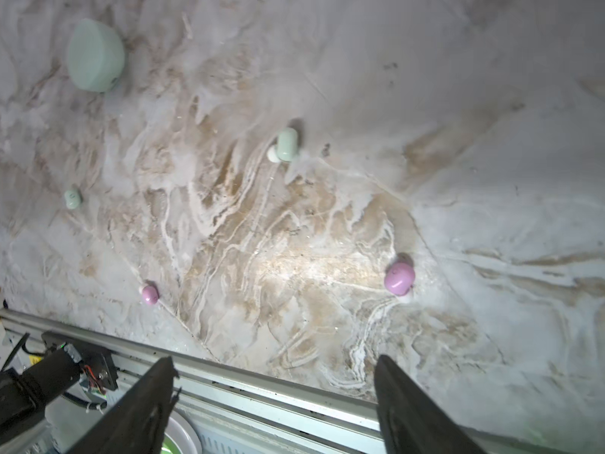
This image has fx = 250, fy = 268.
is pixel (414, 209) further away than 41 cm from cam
No
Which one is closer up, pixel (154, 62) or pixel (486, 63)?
Pixel (486, 63)
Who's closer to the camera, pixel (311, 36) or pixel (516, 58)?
Pixel (516, 58)
